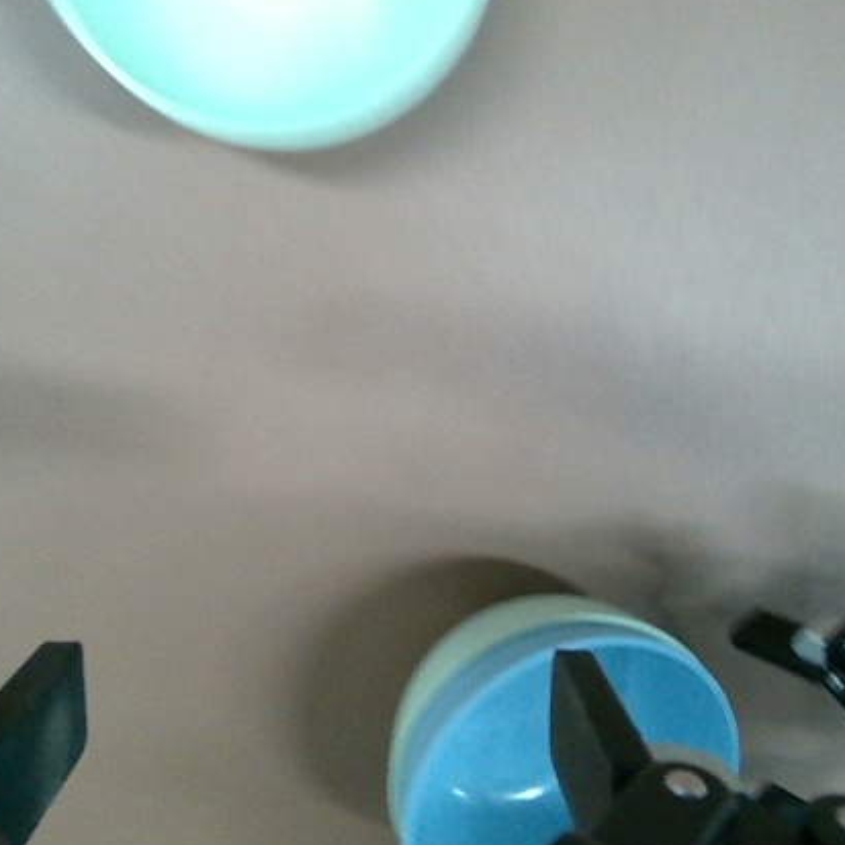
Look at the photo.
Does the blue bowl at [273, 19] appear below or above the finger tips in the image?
Above.

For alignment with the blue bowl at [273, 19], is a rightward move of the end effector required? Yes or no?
no

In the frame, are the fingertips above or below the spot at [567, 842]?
Above.

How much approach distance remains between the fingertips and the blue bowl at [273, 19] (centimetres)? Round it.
Approximately 12 centimetres.

